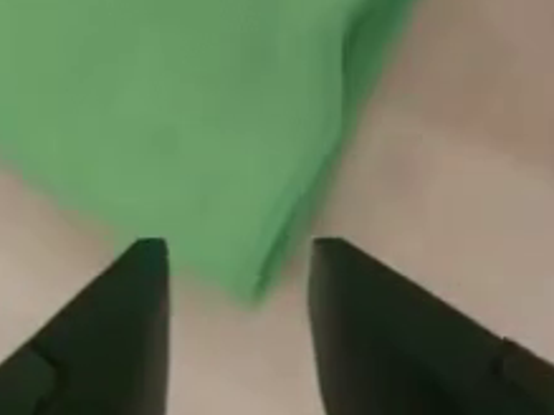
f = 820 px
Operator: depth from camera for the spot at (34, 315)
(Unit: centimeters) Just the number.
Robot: 25.4
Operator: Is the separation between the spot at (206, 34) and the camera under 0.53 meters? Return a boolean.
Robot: true
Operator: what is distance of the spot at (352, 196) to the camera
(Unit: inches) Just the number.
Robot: 8.5
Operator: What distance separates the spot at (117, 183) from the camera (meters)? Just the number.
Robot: 0.237
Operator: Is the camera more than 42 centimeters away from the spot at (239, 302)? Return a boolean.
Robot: false
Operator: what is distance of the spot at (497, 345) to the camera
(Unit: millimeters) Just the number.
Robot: 81
